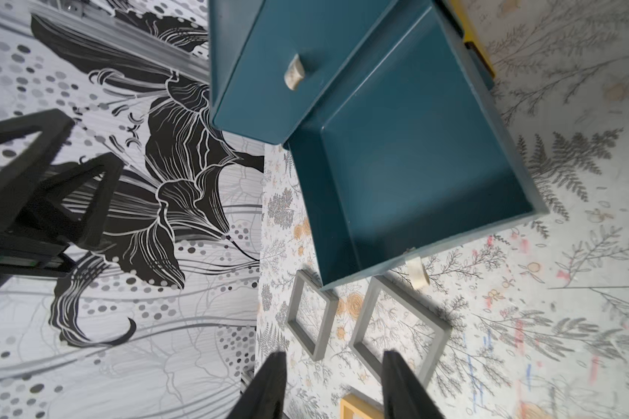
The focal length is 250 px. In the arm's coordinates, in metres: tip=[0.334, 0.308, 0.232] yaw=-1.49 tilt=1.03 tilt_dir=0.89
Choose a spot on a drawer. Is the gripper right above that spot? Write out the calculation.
Drawer: at (318, 30)
Spot straight below the gripper: (516, 310)
Offset right in the image ≈ -0.048 m
Offset up in the image ≈ 0.190 m
Image right, in the arm's axes = (cos(yaw), sin(yaw)) = (cos(-1.49), sin(-1.49)) = (0.081, -0.997)
Image up, in the arm's axes = (-sin(yaw), cos(yaw)) = (0.997, 0.081)
Move = offset right · image right + offset up · image up = -0.048 · (0.081, -0.997) + 0.190 · (0.997, 0.081) = (0.186, 0.063) m
Target = tip + move = (0.334, 0.308) + (0.186, 0.063) = (0.520, 0.371) m
Length of the move = √(0.186² + 0.063²) = 0.196 m
Lined up (within 0.02 m)? 0.196 ≥ 0.02, so no
